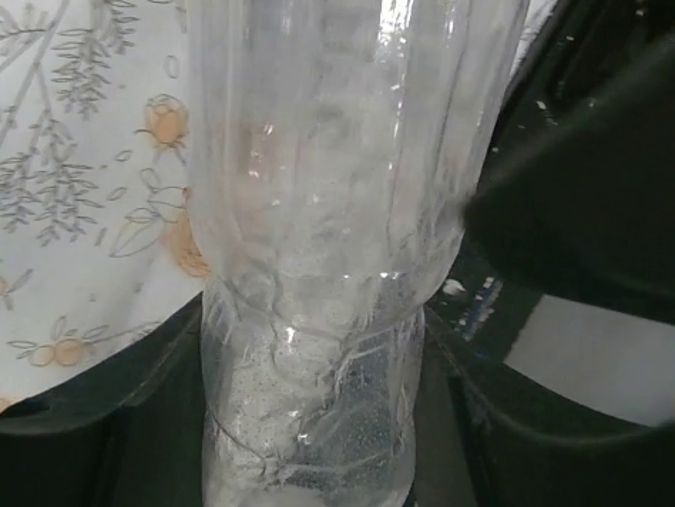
<question>Please verify whether the lens is less than 0.026 m from the spot at (665, 151).</question>
<answer>Nope</answer>
<question>Is the spot at (537, 319) nearer than 0.19 m to the camera or not?</question>
<answer>Nope</answer>
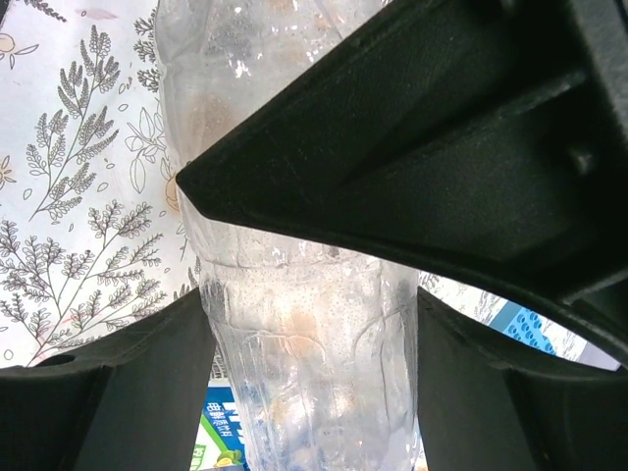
<question>Please verify whether the lens is less than 0.06 m from the spot at (225, 324).</question>
<answer>Nope</answer>
<question>Is the spot at (51, 19) nearer than 0.1 m to the camera or not?</question>
<answer>Nope</answer>
